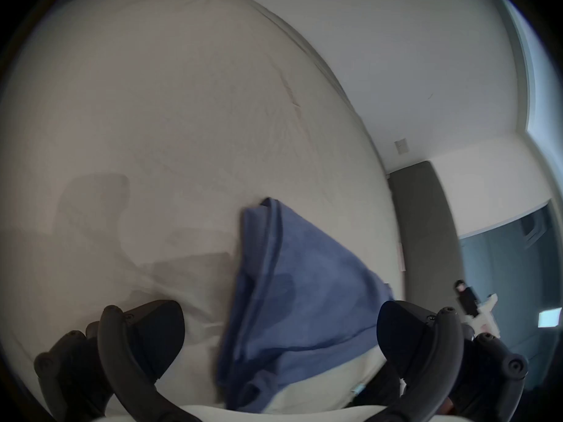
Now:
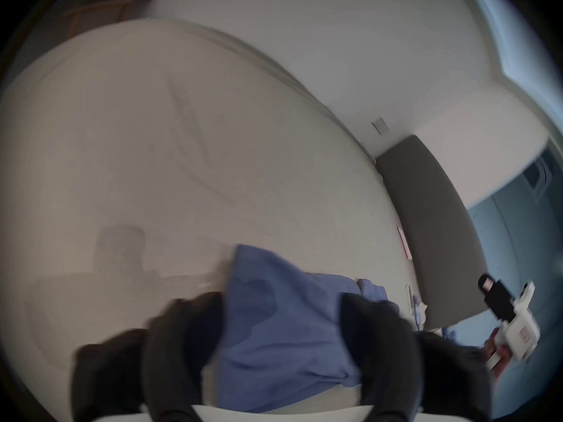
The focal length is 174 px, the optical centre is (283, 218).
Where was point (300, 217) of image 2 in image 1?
[359, 226]
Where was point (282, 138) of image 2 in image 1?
[346, 154]
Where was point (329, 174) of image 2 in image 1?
[368, 190]
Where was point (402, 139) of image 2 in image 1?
[417, 163]
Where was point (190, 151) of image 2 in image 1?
[312, 162]
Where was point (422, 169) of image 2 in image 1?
[429, 195]
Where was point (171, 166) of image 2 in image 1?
[306, 173]
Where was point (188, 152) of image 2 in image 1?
[311, 162]
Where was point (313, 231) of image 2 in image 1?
[364, 238]
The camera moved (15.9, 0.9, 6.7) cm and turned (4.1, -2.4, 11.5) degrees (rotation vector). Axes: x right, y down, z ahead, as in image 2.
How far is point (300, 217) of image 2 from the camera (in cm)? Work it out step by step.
Same point in image 1: (359, 226)
Lens distortion: too large to triangulate
Depth by eye ≈ 28.8 cm
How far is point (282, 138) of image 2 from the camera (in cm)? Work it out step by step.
Same point in image 1: (346, 154)
Lens distortion: too large to triangulate
Depth by eye ≈ 37.9 cm
